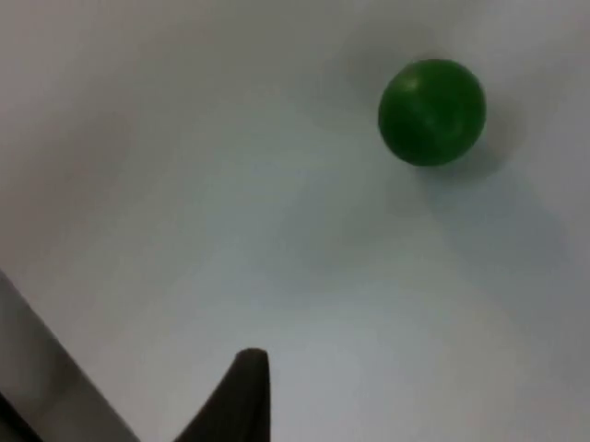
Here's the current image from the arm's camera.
the green ball at (433,103) depth value:
223 mm
the green ball at (433,103) grip opening:
43 mm
